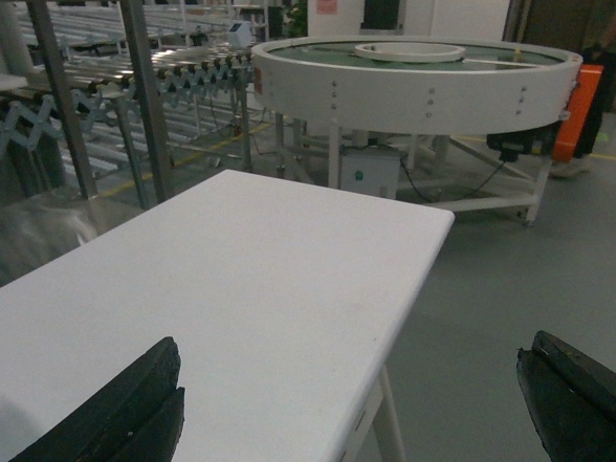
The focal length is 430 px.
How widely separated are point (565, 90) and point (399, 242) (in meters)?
1.619

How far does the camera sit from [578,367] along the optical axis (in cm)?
8.2

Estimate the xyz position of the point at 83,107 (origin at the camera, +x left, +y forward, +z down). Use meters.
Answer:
(0.837, 1.629, -0.462)

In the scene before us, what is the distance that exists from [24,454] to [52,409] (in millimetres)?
397

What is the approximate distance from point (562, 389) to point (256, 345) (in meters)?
0.402

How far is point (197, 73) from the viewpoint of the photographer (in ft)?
6.977

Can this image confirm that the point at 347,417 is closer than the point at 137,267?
Yes

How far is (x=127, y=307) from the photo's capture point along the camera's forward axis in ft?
1.724

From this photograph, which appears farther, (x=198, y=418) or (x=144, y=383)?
(x=198, y=418)

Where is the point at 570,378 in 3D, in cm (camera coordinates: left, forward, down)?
(-5.3, 8.3, 3.0)

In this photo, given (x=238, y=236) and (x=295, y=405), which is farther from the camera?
(x=238, y=236)

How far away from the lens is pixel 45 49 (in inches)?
47.91

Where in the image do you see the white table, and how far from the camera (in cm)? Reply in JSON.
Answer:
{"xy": [237, 290], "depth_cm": 55.0}

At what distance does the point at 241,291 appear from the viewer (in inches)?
21.65

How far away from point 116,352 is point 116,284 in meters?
0.135

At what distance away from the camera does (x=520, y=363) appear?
0.107 meters

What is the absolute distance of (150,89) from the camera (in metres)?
1.109

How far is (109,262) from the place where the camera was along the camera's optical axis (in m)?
0.618
